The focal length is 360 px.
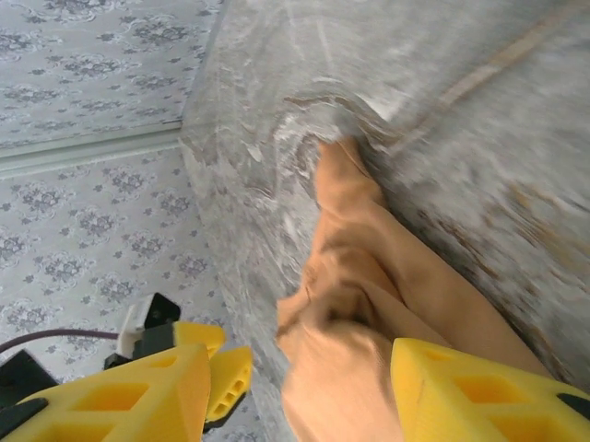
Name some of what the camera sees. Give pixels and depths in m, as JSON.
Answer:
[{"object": "cloth", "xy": [369, 305], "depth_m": 0.130}]

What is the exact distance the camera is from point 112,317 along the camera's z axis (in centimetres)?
59.5

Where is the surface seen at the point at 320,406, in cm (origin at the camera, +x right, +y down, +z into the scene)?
(1.0, 7.5, 14.5)

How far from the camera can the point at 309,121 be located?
7.79 inches

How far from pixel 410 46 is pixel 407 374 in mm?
105

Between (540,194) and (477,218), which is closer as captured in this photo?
(540,194)

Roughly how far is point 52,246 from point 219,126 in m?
0.399

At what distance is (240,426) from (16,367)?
49.0cm

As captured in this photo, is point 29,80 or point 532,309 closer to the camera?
point 532,309

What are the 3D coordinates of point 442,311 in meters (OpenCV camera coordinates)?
(0.052, 0.032, 0.126)

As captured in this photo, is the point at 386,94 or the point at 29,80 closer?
the point at 386,94

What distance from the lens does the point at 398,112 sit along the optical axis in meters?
0.137

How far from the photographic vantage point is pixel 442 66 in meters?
0.115

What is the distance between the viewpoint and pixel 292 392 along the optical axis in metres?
0.160

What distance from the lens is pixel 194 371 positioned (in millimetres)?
82

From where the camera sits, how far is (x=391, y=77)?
0.136 metres

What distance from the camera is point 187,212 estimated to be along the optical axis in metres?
0.652

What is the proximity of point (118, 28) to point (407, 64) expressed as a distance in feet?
0.925
